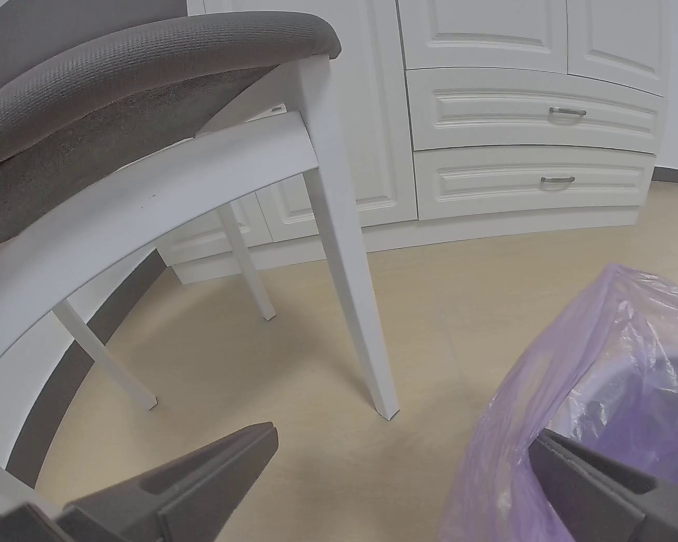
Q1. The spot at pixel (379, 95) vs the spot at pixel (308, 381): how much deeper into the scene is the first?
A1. 7.8 cm.

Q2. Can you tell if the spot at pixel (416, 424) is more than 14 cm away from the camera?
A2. Yes.

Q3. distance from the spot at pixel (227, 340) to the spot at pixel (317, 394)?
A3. 28.5 cm.

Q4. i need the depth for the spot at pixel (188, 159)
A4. 13.0 cm.

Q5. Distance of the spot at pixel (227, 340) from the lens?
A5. 60.1 cm.

